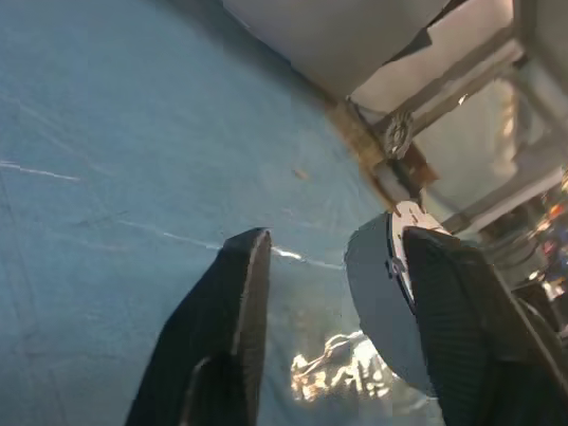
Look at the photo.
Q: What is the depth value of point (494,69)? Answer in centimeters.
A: It's roughly 112.2 cm from the lens.
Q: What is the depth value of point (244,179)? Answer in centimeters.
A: It's roughly 29.3 cm from the lens.
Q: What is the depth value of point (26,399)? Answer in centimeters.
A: It's roughly 10.6 cm from the lens.
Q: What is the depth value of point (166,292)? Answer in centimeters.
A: It's roughly 16.8 cm from the lens.
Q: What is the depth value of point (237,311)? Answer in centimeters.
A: It's roughly 6.9 cm from the lens.
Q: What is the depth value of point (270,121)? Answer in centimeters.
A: It's roughly 43.3 cm from the lens.
